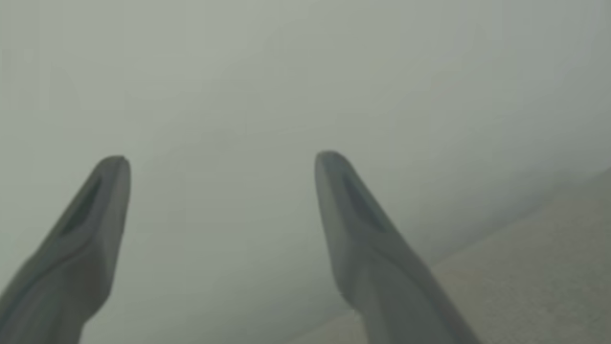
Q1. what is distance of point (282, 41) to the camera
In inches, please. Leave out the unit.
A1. 17.3

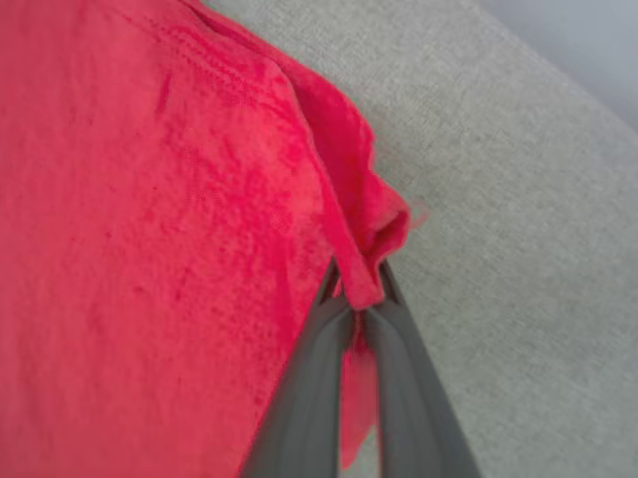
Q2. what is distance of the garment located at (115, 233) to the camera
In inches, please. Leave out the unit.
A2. 5.9

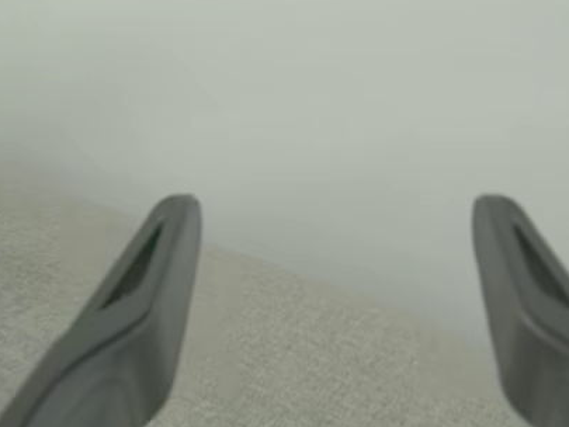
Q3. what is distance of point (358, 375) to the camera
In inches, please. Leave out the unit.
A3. 12.4

